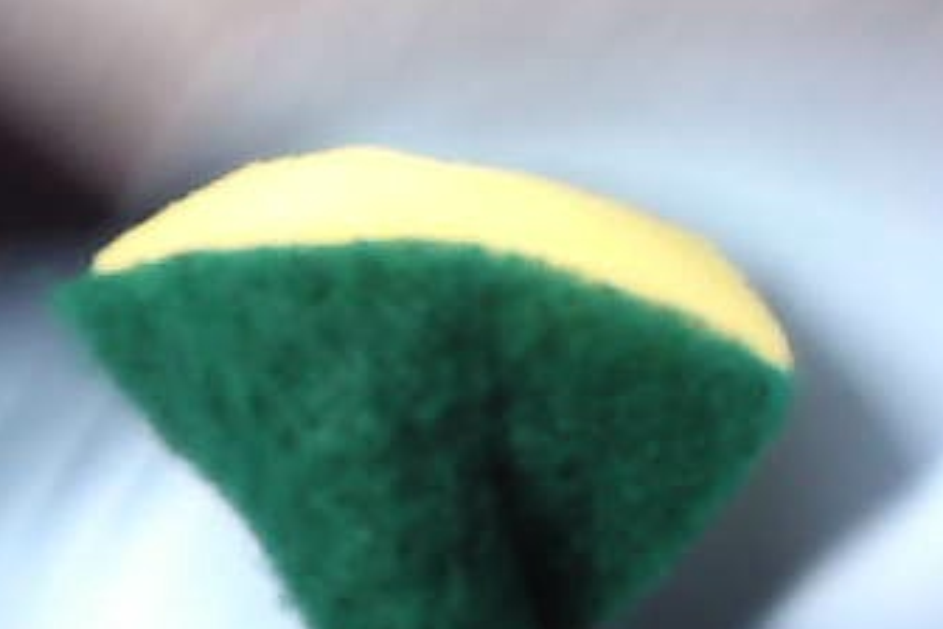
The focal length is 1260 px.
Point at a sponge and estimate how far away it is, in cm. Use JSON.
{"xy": [475, 391], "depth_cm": 9.6}
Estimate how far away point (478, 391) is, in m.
0.096
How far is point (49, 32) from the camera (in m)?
0.439
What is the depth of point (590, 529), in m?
0.106
